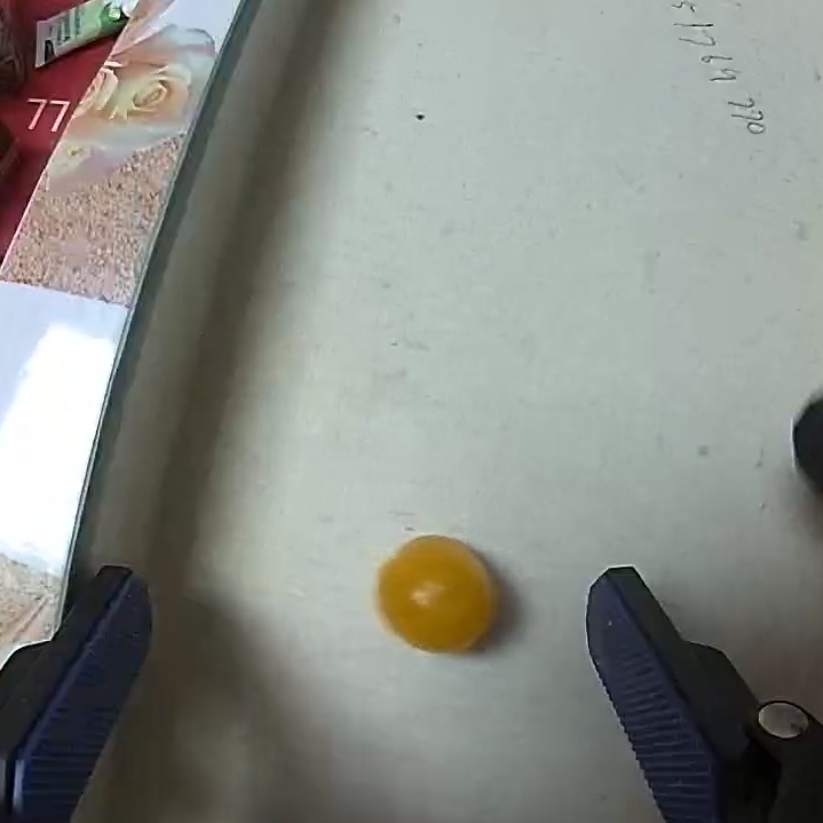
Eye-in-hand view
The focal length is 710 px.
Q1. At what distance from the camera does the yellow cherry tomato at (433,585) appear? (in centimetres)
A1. Its depth is about 11.6 cm.

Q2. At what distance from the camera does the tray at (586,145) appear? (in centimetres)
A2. Its depth is about 15.4 cm.

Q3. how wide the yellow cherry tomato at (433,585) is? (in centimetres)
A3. It measures about 2.2 cm.

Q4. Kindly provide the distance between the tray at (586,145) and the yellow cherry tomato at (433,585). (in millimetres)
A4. The distance is about 106 mm.

